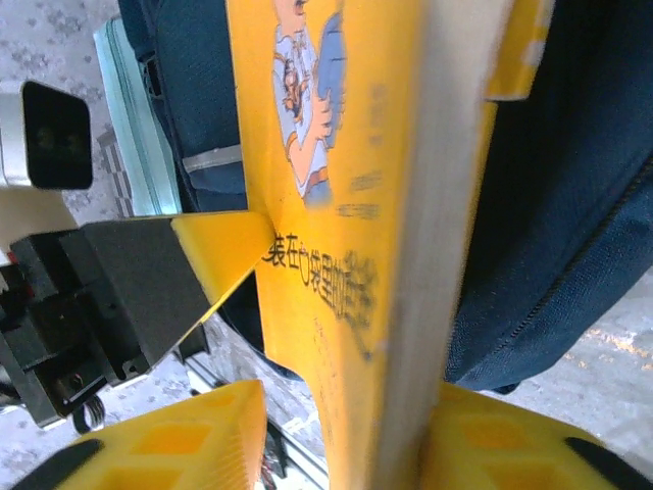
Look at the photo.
What's the depth to pixel (559, 383)?
=> About 17.0 centimeters.
Estimate the real-world distance between pixel (416, 170) and pixel (256, 209).
=> They're about 12.5 centimeters apart.
How much is the distance from pixel (152, 451) to pixel (121, 325)?
=> 10.2 centimeters or so.
Depth reading at pixel (272, 86)?
=> I'd estimate 12.7 centimeters.
whats closer to the camera pixel (416, 170) or pixel (121, 325)
=> Pixel (416, 170) is closer to the camera.
For the log: distance between pixel (559, 383) and pixel (384, 401)?
=> The distance is about 14.2 centimeters.
